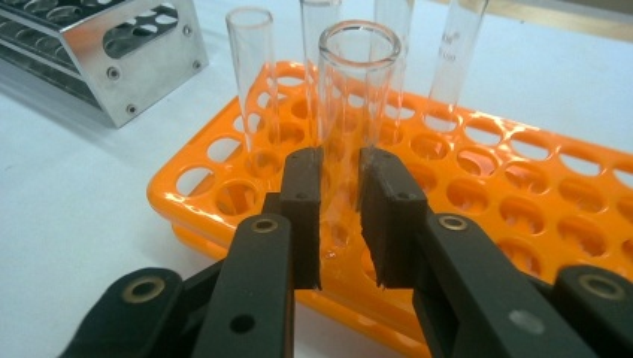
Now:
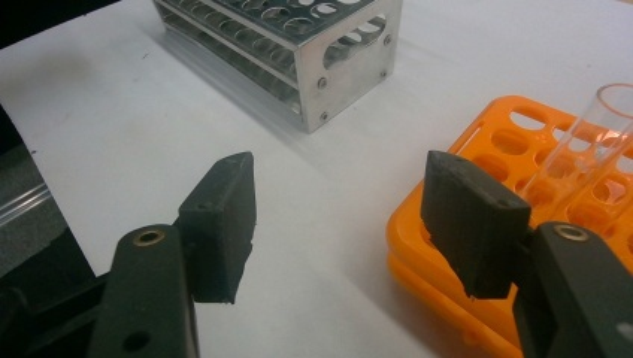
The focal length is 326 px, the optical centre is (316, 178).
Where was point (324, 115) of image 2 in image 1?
[131, 108]
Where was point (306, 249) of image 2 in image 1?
[103, 238]
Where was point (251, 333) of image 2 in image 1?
[26, 338]
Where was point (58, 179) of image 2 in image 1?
out of view
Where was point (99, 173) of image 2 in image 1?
out of view
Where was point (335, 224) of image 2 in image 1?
[137, 208]
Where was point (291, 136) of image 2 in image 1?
[98, 133]
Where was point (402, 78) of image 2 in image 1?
[218, 68]
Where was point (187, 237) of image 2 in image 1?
on the gripper
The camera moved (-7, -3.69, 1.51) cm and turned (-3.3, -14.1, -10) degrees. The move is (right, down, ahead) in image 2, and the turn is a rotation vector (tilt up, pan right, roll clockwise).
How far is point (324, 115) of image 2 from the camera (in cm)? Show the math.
In image 1: (131, 108)
Lens distortion: small
Corrected for the turn = (131, 108) rotated by (3.3, 14.1, 10) degrees = (238, 74)
Shift in x = 238 − 324 = -86 px
Pixels from centre = 238 − 316 = -78 px
Depth = (focal length × move right − pixels from centre × move ahead) ÷ shift = (326 × (-7) − (-78) × 1.51) ÷ (-86) = (-2282 − (-117.78)) ÷ (-86) = -2164.22 ÷ (-86) = 25.2 cm
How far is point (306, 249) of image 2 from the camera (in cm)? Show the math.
In image 1: (103, 238)
Lens distortion: small
Corrected for the turn = (103, 238) rotated by (3.3, 14.1, 10) degrees = (199, 186)
Shift in x = 199 − 306 = -107 px
Pixels from centre = 199 − 316 = -117 px
Depth = (focal length × move right − pixels from centre × move ahead) ÷ shift = (326 × (-7) − (-117) × 1.51) ÷ (-107) = (-2282 − (-176.67)) ÷ (-107) = -2105.33 ÷ (-107) = 19.7 cm
